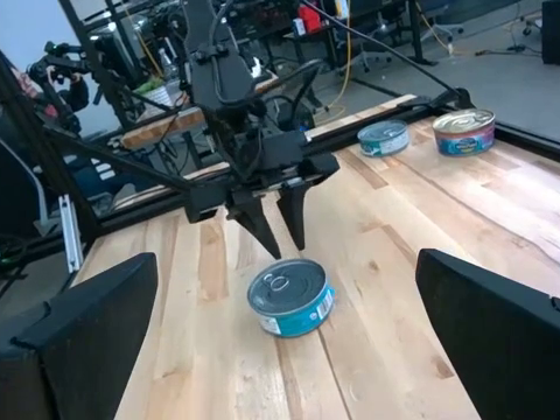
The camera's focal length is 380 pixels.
<question>How far back from the lens is point column 110, row 237 in inches? Tell me briefly.</question>
<answer>Estimated at 29.2 in.</answer>
<question>What's the distance to point column 429, row 43 from the camera position in inches? Tell me briefly.</question>
<answer>Depth: 200.4 in.</answer>
<question>Point column 559, row 41 and point column 271, row 219: which one is nearer to the camera? Tell me briefly.</question>
<answer>Point column 271, row 219 is nearer the lens.</answer>
<question>depth from camera for point column 358, row 141
Answer in inches. Tell me briefly.</question>
<answer>Its depth is about 30.1 in.</answer>
<question>Not the pixel distance, the real one: how far is point column 550, row 236 from point column 559, row 41 in inches? Tell me briefly.</question>
<answer>It comes to 139.8 in.</answer>
<question>For this image, determine the depth of point column 550, row 236. Answer in inches. Tell me briefly.</question>
<answer>15.5 in from the camera.</answer>
